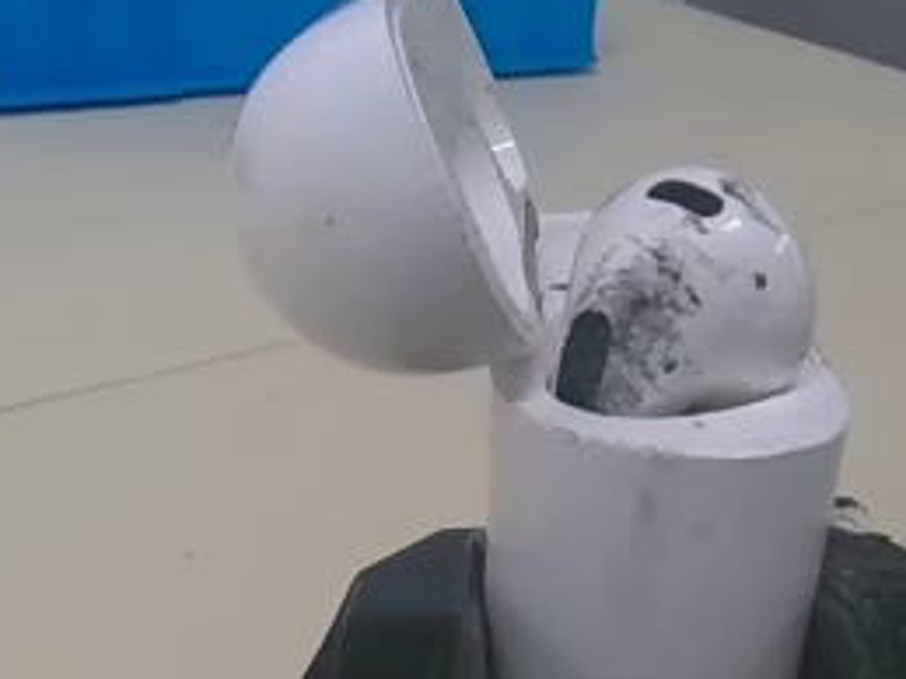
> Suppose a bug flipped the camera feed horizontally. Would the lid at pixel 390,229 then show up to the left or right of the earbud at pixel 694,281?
right
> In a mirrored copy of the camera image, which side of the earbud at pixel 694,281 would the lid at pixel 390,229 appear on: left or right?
right
